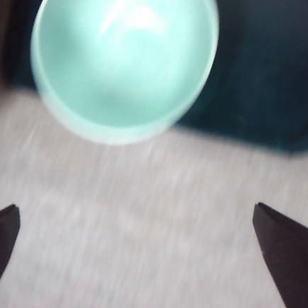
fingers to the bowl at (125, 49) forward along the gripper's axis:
15.8 centimeters.
